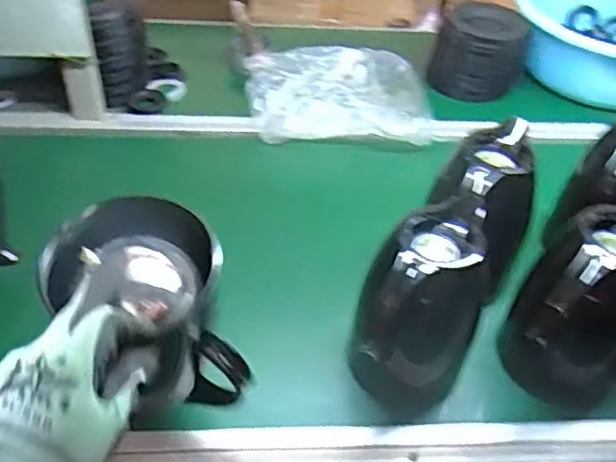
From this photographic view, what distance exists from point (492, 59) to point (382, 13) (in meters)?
0.71

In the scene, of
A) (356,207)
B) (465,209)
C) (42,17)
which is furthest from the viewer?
(356,207)

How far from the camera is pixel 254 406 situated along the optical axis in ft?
3.51

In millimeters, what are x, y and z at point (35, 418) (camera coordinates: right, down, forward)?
(-157, 108, 353)

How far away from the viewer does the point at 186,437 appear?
0.61 m

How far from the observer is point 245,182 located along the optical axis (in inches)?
38.84

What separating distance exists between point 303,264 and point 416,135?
0.937 ft

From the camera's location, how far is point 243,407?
1.07 m

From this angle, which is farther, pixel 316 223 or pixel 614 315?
pixel 316 223

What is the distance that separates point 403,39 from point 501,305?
674 mm

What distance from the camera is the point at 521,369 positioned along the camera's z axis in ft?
2.25

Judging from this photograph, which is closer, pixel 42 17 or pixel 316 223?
pixel 42 17

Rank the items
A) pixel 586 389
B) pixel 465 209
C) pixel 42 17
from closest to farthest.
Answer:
1. pixel 465 209
2. pixel 586 389
3. pixel 42 17

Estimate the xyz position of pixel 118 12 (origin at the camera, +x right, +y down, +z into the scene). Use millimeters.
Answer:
(-292, -337, 944)

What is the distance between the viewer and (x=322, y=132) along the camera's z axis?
0.97m

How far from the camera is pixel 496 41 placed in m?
1.05

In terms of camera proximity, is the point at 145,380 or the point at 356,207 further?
the point at 356,207

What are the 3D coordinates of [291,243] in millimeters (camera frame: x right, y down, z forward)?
(-28, 21, 1031)

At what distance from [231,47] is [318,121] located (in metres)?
0.30

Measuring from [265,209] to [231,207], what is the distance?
0.06 m

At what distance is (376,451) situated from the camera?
630 millimetres

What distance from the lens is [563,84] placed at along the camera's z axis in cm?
111.1

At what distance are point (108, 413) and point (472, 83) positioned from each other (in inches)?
35.17
